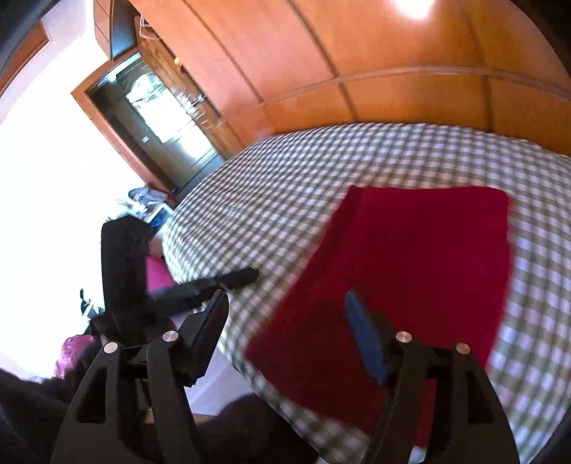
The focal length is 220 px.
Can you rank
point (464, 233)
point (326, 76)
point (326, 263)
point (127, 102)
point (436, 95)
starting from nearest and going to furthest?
point (464, 233)
point (326, 263)
point (436, 95)
point (326, 76)
point (127, 102)

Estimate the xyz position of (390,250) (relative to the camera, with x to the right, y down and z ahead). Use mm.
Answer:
(117, 13, 221)

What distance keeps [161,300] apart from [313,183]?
32.6 centimetres

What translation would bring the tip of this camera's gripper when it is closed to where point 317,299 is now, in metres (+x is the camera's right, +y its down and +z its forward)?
(0.037, 0.030, 0.103)

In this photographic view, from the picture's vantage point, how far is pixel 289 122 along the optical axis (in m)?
0.892

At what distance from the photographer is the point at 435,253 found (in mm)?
188

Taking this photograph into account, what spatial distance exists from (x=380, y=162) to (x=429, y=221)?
0.179m

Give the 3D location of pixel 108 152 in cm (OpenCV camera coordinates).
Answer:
(-205.5, -101.8, 185.6)

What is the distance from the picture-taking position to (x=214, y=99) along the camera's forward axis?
3.621 ft

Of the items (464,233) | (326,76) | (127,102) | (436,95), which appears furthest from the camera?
(127,102)

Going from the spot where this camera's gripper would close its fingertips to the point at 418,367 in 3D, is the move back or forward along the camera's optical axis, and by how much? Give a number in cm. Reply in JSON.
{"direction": "back", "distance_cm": 7.6}

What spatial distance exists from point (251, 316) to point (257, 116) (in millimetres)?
1020

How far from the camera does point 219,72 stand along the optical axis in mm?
888

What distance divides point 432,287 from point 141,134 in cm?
360.8

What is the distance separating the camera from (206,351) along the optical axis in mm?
78

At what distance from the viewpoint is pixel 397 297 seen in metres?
0.184

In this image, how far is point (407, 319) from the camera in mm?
164

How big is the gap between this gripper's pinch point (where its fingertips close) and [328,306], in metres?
0.108

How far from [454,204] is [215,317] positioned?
10.95 inches

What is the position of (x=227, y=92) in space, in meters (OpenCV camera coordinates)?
(-0.300, -0.788, 0.984)

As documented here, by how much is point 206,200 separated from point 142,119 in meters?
3.055

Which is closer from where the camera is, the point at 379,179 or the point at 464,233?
the point at 464,233

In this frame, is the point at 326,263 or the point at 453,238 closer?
the point at 453,238

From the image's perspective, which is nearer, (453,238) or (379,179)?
(453,238)

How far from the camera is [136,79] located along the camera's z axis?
2072 mm

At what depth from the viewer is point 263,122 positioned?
3.316 ft

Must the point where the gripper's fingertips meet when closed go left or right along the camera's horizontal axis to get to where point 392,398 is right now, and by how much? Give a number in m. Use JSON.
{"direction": "right", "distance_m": 0.031}
